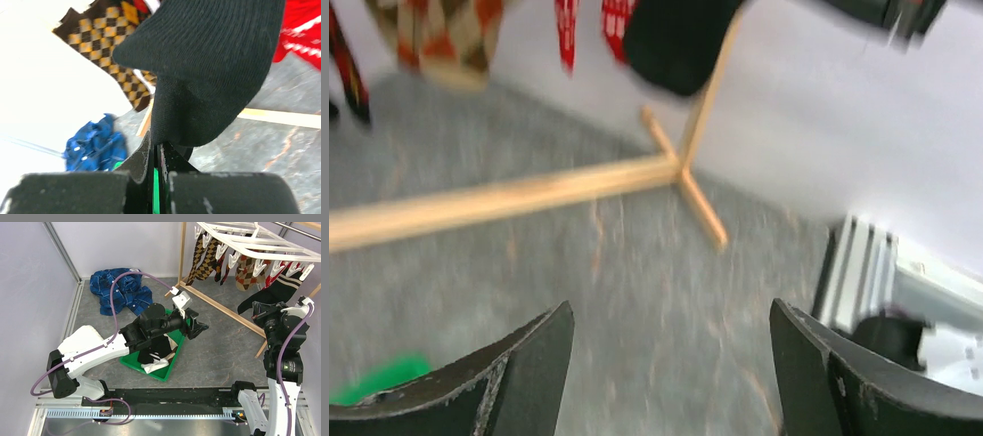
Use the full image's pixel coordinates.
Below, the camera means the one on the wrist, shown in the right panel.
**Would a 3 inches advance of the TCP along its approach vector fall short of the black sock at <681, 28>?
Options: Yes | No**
Yes

